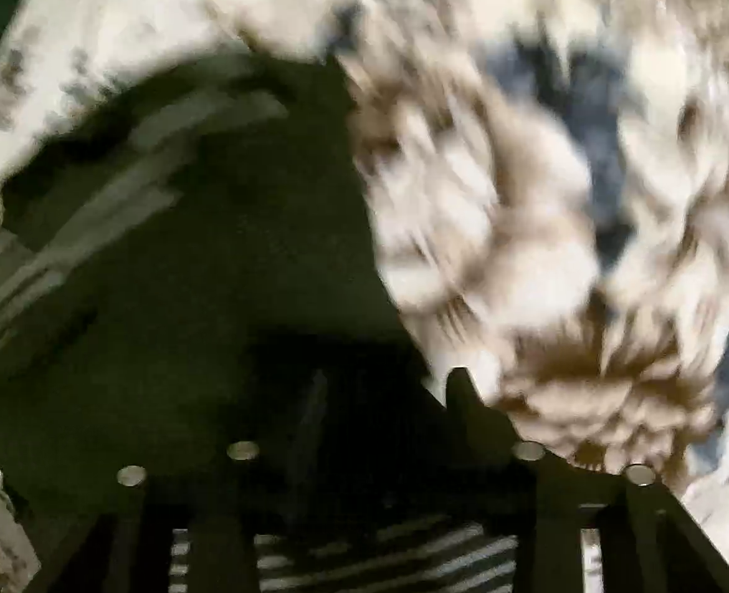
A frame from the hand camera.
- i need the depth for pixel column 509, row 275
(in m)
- About 0.181 meters from the camera.
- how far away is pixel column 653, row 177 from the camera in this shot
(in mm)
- 160 millimeters from the camera.
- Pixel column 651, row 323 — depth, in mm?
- I'd say 161 millimeters.
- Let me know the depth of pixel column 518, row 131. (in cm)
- That's 17.7 centimeters.
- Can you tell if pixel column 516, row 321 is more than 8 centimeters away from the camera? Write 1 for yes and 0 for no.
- 1
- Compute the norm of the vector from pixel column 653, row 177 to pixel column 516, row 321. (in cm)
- Best guess: 11.6 centimeters.
